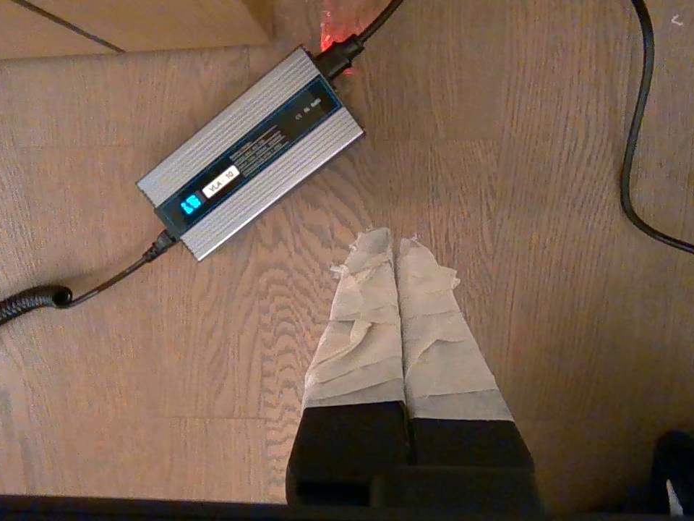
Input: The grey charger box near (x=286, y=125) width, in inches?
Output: 3.8 inches
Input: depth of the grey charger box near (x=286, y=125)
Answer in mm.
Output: 447 millimeters
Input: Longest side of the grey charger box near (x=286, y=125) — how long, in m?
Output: 0.209 meters
